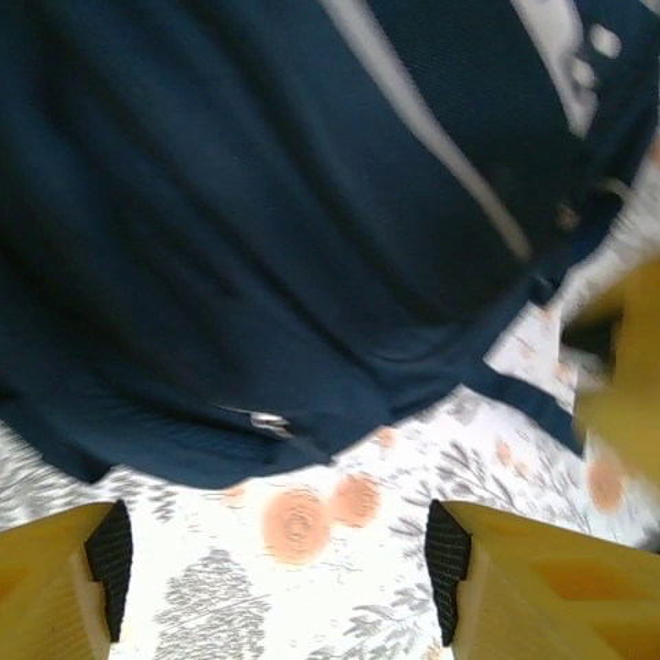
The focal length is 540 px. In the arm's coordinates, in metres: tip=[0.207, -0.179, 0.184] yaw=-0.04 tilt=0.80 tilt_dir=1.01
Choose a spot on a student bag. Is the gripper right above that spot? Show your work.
Student bag: pixel (237, 206)
Going straight down, the gripper lands at: (105, 481)
Offset right in the picture ≈ 0.017 m
Offset up in the picture ≈ 0.091 m
Picture right, in the arm's axes = (cos(yaw), sin(yaw)) = (cos(-0.04), sin(-0.04)) = (0.999, -0.040)
Picture up, in the arm's axes = (-sin(yaw), cos(yaw)) = (0.040, 0.999)
Move = offset right * picture right + offset up * picture up = 0.017 * (0.999, -0.040) + 0.091 * (0.040, 0.999) = (0.021, 0.090) m
New position = tip + move = (0.207, -0.179) + (0.021, 0.090) = (0.228, -0.089) m
Length of the move = sqrt(0.021^2 + 0.090^2) = 0.092 m
Lined up (within 0.02 m)? 0.092 >= 0.02, so no
